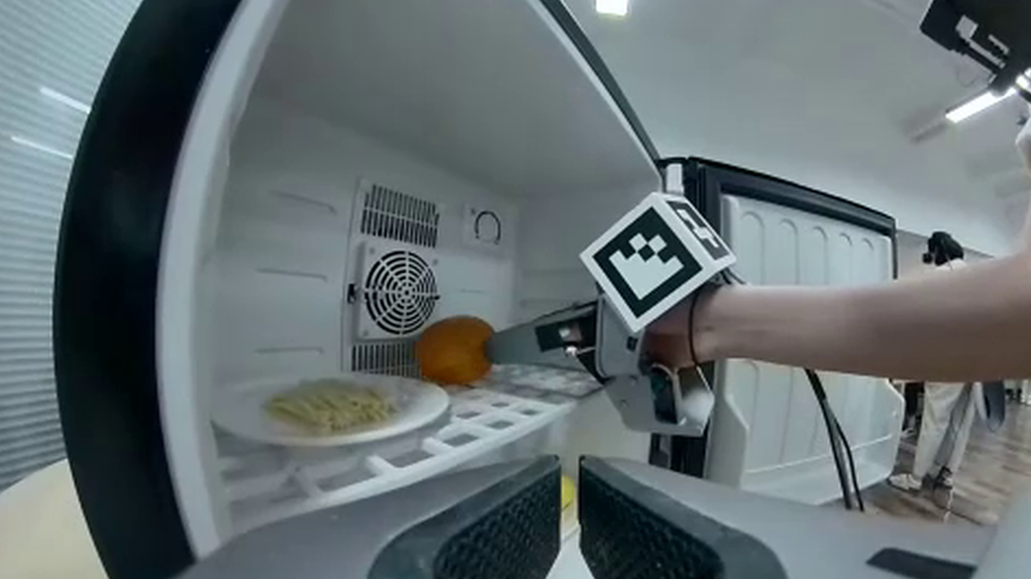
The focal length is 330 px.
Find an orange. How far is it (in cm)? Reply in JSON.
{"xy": [451, 355], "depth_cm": 26.5}
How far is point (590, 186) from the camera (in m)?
0.377
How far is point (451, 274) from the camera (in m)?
0.360
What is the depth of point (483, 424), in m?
0.197
